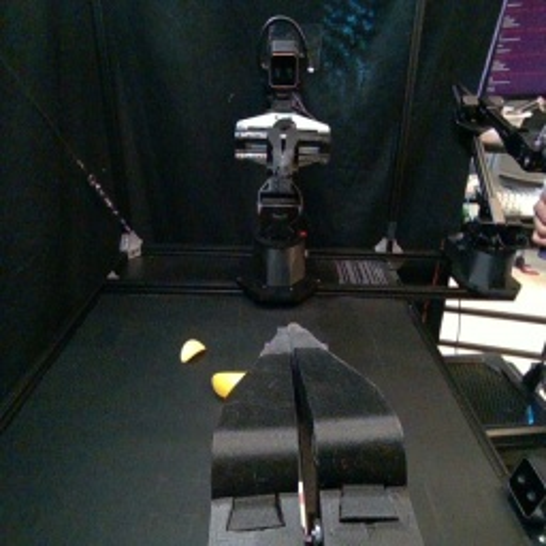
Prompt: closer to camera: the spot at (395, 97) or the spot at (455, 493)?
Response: The spot at (455, 493) is nearer.

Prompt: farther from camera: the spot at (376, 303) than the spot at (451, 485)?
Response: yes

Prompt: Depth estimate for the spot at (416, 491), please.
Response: 15.8 inches from the camera.

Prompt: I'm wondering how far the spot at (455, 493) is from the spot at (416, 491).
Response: Roughly 1.8 inches.

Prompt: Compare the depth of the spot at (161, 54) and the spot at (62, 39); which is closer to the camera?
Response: The spot at (62, 39), by the look of it.

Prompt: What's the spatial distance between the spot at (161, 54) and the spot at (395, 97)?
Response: My estimate is 22.5 inches.

